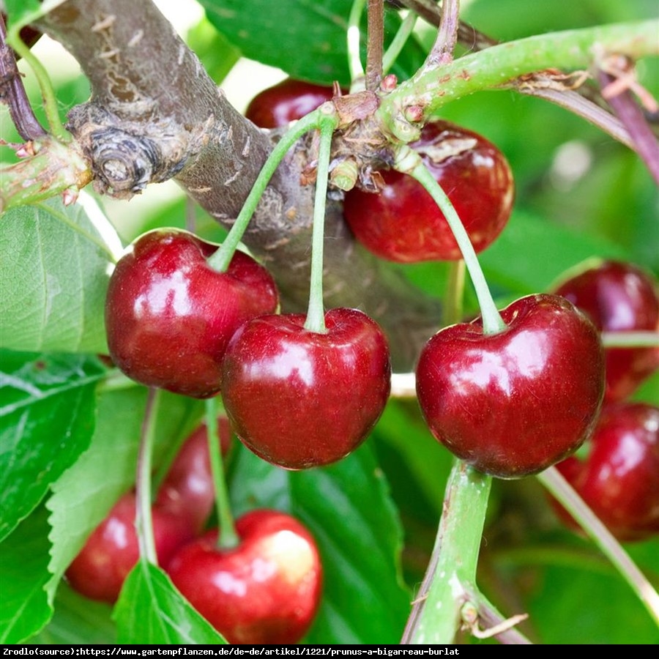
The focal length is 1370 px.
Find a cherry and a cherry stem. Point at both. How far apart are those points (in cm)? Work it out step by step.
Cherry: pixel (513, 386), depth: about 18.2 cm
Cherry stem: pixel (320, 221), depth: about 18.0 cm
Difference across the image: about 3.4 cm
Depth difference = 18.2 - 18.0 = 0.2 cm
Total distance = sqrt(difference across the image^2 + depth difference^2) = sqrt(3.4^2 + 0.2^2) = 3.4 cm
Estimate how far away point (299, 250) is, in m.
0.22
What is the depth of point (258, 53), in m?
0.24
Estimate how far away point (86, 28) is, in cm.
17.2
